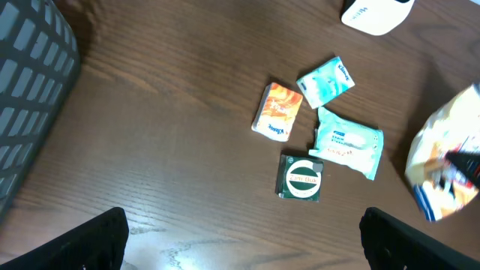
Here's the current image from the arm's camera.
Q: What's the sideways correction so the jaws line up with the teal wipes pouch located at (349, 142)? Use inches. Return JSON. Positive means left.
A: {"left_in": -6.4}
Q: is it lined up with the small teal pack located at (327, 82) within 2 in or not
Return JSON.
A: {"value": false}
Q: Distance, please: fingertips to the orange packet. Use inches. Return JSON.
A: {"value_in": 10.8}
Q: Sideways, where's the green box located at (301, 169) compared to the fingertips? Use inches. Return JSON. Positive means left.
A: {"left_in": -3.4}
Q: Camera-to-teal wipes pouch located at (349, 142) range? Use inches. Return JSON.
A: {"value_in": 14.5}
